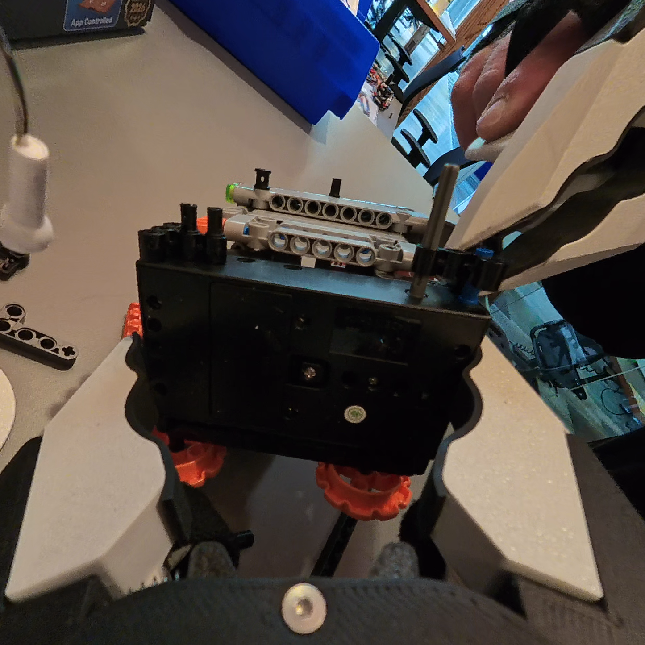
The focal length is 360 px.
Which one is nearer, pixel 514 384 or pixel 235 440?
pixel 514 384

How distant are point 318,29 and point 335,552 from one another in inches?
17.67

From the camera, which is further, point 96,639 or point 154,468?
point 154,468

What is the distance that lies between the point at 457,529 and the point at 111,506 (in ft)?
0.209

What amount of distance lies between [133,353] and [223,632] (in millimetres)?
85

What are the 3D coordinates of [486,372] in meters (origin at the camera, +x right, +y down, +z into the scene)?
(0.046, 0.016, 0.103)

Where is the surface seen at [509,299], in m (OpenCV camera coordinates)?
(2.024, -0.190, 4.086)

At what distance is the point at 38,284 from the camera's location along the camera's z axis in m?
0.162

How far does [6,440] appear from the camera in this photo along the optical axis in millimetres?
122

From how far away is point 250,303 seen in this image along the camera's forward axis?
0.106 metres

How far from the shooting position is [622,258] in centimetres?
30.5

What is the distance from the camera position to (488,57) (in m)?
0.169

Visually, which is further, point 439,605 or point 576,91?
point 576,91

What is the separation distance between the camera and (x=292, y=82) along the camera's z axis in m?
0.420

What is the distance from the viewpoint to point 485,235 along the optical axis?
113 millimetres

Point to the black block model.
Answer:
[309, 348]

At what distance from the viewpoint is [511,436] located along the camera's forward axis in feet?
0.265

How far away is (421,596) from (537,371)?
3471mm
